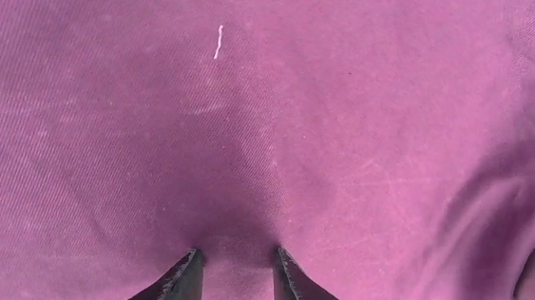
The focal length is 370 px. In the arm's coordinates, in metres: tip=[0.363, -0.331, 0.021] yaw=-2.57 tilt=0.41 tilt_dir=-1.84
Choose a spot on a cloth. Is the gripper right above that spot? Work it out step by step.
Cloth: pixel (346, 112)
Going straight down, the gripper lands at: (238, 252)
Offset right in the picture: about 0.042 m
Offset up in the picture: about 0.053 m
Picture right, in the arm's axes = (cos(yaw), sin(yaw)) = (cos(-2.57), sin(-2.57)) = (-0.841, -0.541)
Picture up, in the arm's axes = (-sin(yaw), cos(yaw)) = (0.541, -0.841)
Move = offset right * picture right + offset up * picture up = 0.042 * (-0.841, -0.541) + 0.053 * (0.541, -0.841) = (-0.007, -0.067) m
Goal = tip + move = (0.363, -0.331) + (-0.007, -0.067) = (0.356, -0.398) m
Length of the move = sqrt((-0.007)^2 + (-0.067)^2) = 0.067 m
Lined up (within 0.02 m)? 0.067 >= 0.02, so no
